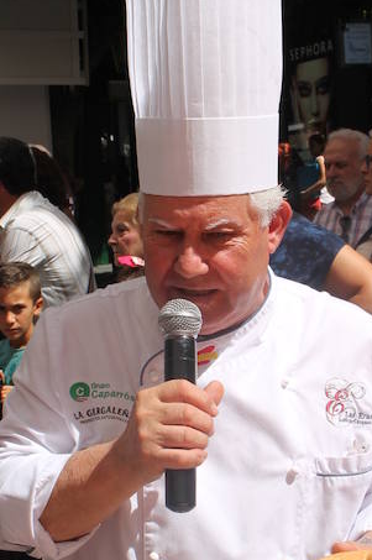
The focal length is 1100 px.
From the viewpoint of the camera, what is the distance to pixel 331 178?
5656 millimetres

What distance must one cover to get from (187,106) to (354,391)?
57 centimetres

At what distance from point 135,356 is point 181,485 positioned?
38cm

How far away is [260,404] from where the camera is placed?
1.85m

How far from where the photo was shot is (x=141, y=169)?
1952 millimetres

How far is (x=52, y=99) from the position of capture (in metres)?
11.8

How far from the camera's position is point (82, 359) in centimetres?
190

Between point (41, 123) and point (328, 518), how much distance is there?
31.9 ft

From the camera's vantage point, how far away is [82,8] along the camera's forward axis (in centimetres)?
1106

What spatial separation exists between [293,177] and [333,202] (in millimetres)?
4800

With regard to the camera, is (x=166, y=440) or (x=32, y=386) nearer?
(x=166, y=440)

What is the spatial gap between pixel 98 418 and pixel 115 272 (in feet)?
11.6

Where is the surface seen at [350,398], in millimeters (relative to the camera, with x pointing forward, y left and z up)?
(1882, -280, -202)

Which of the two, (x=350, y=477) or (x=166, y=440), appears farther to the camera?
(x=350, y=477)

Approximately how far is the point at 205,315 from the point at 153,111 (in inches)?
15.3

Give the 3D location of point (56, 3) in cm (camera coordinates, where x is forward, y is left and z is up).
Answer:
(1095, 130, 276)

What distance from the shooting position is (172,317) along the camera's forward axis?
1.65 m

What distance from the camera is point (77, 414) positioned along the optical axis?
187 cm

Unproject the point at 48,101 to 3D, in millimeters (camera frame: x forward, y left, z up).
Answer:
(11223, 1404, 1821)

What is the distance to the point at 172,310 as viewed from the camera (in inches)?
65.5
